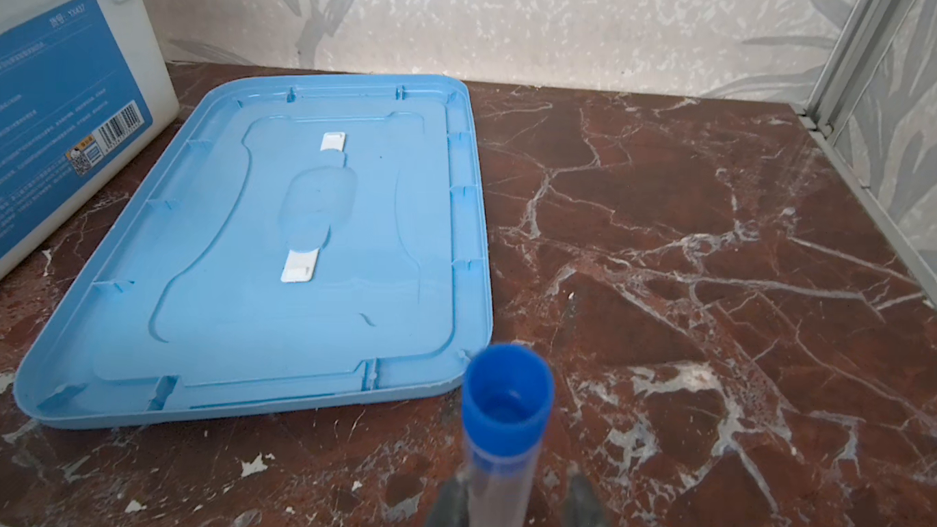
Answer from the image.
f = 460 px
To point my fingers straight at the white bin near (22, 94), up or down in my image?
up
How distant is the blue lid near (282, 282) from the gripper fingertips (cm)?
24.9 cm
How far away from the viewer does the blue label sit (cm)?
27.9 cm
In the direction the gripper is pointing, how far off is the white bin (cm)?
23.7 cm
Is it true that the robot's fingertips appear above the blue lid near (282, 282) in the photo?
no
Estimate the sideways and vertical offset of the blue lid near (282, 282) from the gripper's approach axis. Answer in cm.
left: 14.2 cm and down: 7.3 cm
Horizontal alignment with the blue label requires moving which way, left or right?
left
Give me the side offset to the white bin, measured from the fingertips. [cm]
left: 30.1 cm
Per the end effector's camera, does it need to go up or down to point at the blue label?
up
